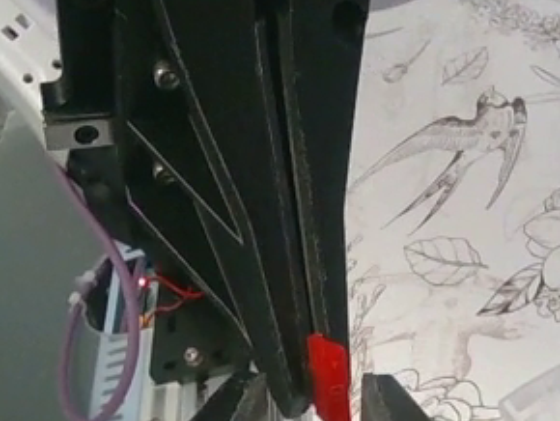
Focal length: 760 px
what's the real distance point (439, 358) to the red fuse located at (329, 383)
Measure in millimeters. 307 millimeters.
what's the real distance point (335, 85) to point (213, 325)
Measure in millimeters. 369 millimeters.
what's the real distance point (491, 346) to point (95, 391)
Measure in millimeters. 270 millimeters.
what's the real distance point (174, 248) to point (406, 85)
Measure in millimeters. 466 millimeters.
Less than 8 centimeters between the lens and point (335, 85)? No.
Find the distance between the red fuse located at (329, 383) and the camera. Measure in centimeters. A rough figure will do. 15 centimeters.
